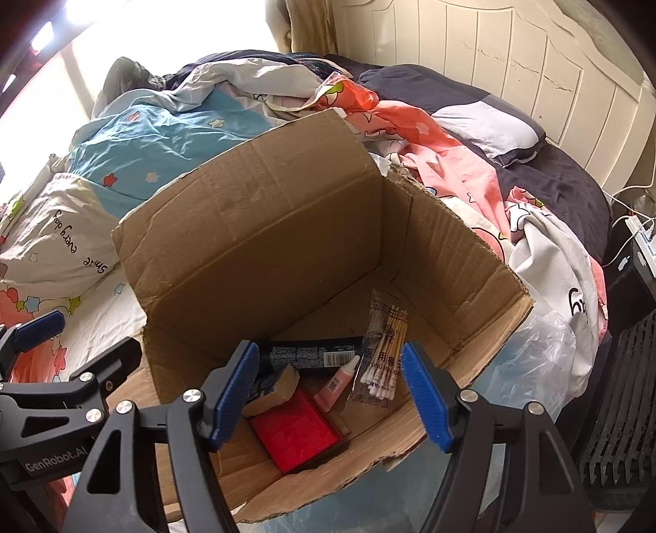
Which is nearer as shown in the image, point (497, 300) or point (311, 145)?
point (497, 300)

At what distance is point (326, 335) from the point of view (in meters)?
0.293

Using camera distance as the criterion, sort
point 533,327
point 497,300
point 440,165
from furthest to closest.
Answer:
point 440,165 > point 533,327 > point 497,300

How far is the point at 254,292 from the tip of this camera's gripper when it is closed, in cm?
11.7

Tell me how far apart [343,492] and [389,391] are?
0.424 ft

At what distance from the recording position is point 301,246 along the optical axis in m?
0.216

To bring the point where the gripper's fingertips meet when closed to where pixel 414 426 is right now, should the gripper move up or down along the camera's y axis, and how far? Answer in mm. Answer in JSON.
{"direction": "down", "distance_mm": 48}

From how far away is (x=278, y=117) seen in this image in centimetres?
41.7

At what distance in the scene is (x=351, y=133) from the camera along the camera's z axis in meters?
0.198

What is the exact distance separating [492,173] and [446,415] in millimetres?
401

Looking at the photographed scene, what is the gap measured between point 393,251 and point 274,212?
0.149 meters

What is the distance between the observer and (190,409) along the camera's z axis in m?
0.066

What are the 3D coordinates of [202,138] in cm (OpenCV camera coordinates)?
(-23.2, -26.0, 36.7)

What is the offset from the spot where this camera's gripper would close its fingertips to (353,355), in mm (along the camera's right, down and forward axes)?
(24, 40, 116)

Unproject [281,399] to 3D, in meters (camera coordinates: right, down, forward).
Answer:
(-0.044, 0.110, 0.211)

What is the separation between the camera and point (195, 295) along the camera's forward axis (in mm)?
183

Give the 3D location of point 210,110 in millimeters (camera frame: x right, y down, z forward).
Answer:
(-252, -360, 401)

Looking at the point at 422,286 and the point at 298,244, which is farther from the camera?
the point at 422,286

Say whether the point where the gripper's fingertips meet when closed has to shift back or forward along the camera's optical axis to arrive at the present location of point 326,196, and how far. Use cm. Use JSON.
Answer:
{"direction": "forward", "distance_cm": 6.3}

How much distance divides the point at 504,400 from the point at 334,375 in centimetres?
18.6

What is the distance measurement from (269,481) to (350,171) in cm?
27.5

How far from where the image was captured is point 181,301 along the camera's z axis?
17.7cm

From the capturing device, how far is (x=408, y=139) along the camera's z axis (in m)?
0.452

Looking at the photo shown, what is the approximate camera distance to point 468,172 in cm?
35.3

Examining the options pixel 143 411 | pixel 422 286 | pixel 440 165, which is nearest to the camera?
pixel 143 411

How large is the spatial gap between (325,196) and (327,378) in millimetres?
185
